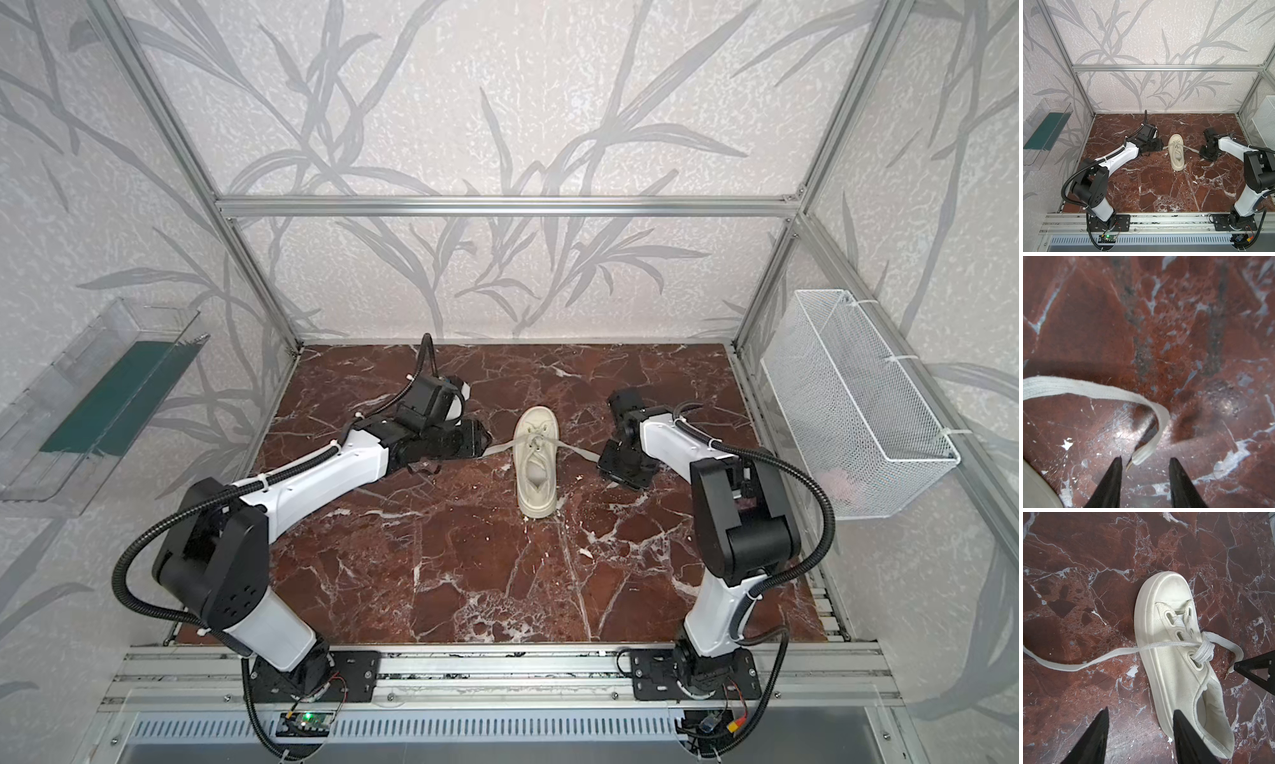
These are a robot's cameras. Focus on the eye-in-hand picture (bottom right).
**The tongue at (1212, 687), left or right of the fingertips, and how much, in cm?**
right by 9.5 centimetres

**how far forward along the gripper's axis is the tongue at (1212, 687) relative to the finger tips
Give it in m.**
approximately 0.074 metres

